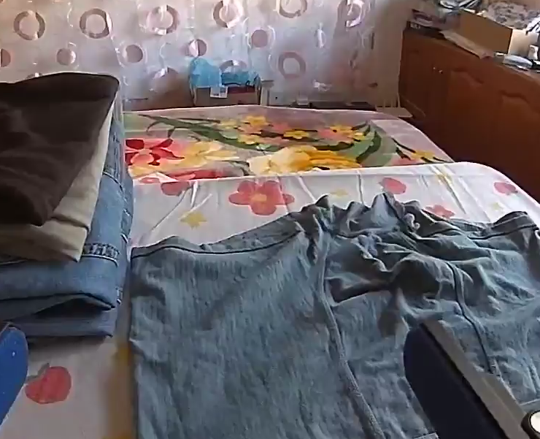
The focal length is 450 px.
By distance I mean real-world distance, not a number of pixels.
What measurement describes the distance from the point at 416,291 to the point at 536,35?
7.362 ft

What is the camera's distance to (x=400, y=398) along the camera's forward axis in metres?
0.315

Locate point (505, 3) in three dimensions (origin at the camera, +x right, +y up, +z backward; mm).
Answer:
(1384, 1194, -2107)

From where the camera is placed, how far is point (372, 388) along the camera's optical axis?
0.323m

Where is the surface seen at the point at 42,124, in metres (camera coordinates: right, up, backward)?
(-0.214, 0.090, -0.382)

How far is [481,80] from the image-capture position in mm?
1990

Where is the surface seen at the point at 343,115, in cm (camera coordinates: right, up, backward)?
(30.8, 42.3, -181.5)

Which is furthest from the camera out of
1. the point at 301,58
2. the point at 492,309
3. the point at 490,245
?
the point at 301,58

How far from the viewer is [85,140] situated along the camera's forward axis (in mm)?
365

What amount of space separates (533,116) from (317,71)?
1.292 metres

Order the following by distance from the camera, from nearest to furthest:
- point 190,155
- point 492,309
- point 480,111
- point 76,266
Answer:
point 76,266 → point 492,309 → point 190,155 → point 480,111

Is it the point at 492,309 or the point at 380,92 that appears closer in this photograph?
the point at 492,309

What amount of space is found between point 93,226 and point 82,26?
2.160 metres

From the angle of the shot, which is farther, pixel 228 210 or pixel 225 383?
pixel 228 210

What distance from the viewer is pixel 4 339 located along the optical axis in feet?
0.317

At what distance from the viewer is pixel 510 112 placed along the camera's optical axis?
1837 mm

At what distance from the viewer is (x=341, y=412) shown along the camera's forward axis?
0.305 meters

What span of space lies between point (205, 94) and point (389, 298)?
203.8 cm

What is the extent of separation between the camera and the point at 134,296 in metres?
0.386

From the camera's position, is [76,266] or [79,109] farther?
[79,109]

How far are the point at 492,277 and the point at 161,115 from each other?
4.718ft

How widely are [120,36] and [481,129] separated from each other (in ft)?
6.296

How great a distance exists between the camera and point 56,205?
11.99 inches
